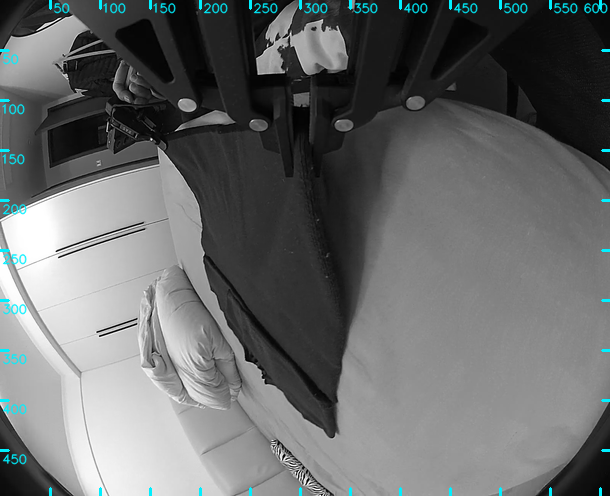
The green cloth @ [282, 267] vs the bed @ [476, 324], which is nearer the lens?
bed
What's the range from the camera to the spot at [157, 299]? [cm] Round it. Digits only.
89
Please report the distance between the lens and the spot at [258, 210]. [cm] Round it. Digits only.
27
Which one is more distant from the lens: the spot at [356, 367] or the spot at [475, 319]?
spot at [356, 367]
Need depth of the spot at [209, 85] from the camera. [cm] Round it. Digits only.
6
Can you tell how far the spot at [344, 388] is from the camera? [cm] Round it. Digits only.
24
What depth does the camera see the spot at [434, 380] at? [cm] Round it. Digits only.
14
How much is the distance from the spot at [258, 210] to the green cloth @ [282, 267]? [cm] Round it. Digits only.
7
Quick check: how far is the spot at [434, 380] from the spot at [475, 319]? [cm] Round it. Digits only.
7
